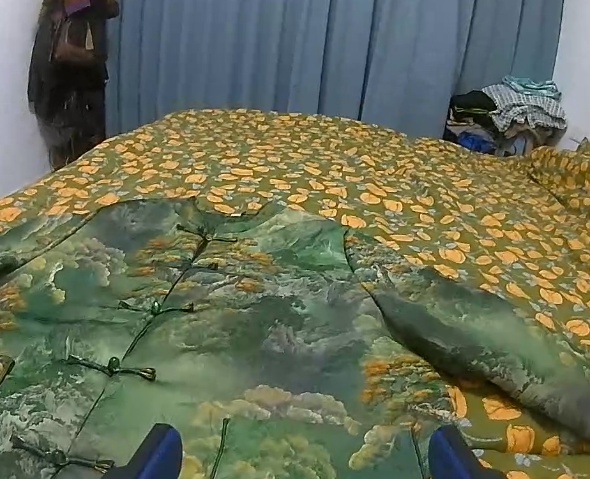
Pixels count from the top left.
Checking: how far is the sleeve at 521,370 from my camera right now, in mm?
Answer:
About 299 mm
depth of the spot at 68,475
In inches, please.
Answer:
About 7.0 in
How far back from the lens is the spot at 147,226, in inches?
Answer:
About 21.3 in
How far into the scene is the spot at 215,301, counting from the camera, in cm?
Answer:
About 38.2 cm
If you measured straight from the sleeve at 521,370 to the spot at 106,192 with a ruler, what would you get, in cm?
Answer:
About 76.8 cm
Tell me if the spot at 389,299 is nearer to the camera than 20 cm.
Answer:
No
